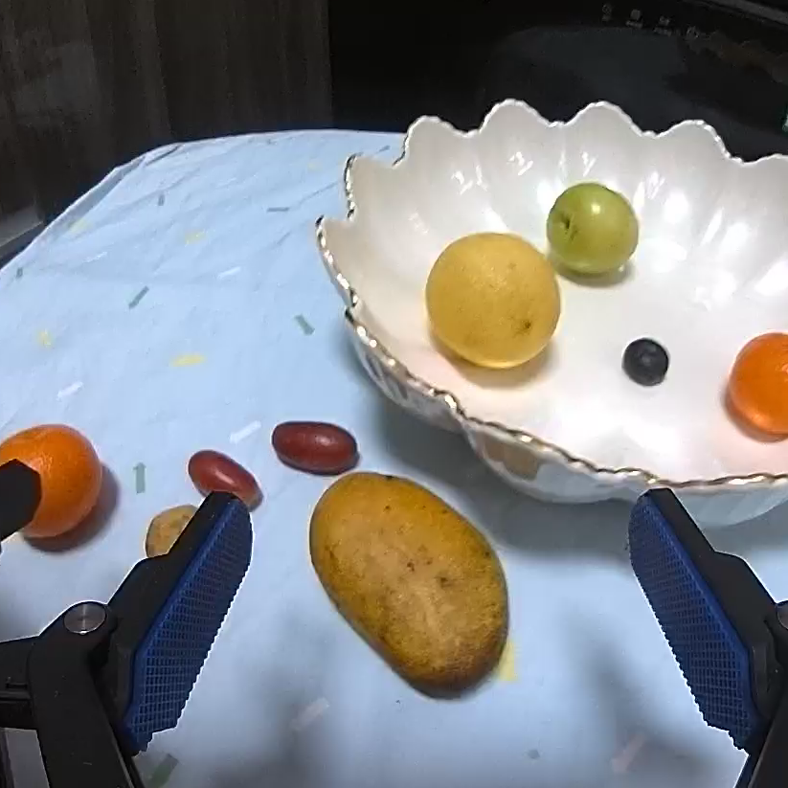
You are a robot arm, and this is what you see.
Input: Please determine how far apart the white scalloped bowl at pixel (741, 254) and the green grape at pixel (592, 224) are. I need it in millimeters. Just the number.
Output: 104
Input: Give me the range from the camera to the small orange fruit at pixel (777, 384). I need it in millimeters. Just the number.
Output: 206
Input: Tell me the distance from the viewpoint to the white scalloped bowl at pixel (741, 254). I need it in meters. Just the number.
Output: 0.31
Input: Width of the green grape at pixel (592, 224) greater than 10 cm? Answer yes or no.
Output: No
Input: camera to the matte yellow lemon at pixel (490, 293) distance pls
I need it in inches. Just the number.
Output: 9
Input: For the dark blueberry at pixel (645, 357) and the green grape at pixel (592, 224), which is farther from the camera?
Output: green grape
